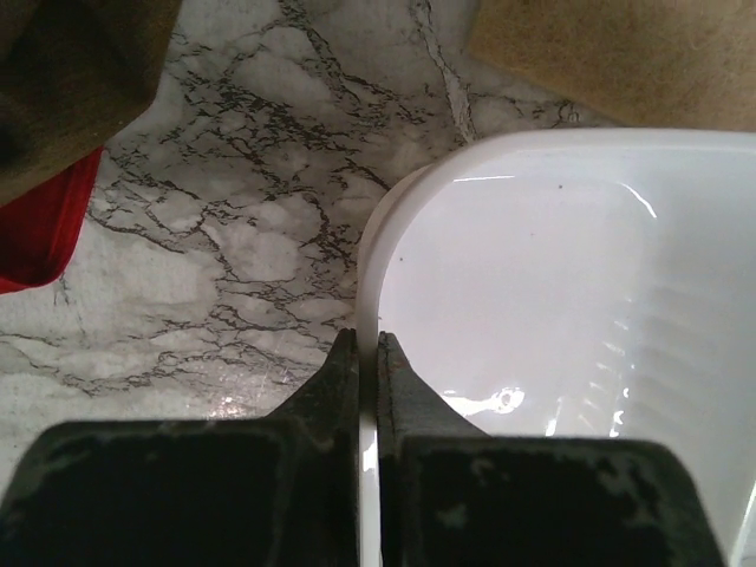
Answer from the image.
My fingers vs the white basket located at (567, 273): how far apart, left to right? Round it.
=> 0.09 m to the right.
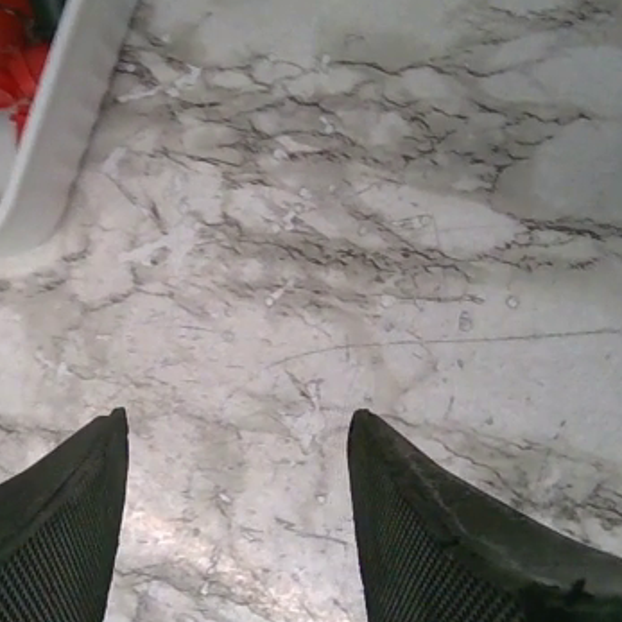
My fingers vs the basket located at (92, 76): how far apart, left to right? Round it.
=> 0.07 m to the left.
